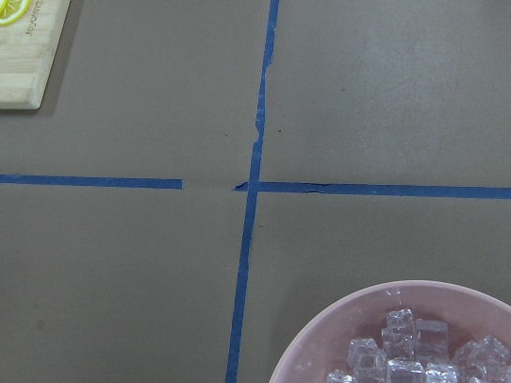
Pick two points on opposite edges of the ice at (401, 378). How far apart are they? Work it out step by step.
Real span ~ 2.5 cm
Endpoints: (388, 378), (424, 379)
Apparent span = sqrt((424 - 388)**2 + (379 - 378)**2) = 36 px
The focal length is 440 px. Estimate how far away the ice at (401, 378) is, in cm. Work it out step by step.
Depth = focal length * real span / apparent span = 440 * 2.5 / 36 = 30.6 cm
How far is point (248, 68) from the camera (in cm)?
45.9
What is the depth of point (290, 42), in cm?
45.9
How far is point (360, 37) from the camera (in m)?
0.447
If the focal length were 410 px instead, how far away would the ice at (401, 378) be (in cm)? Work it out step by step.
Depth = focal length * real span / apparent span = 410 * 2.5 / 36 = 28.5 cm
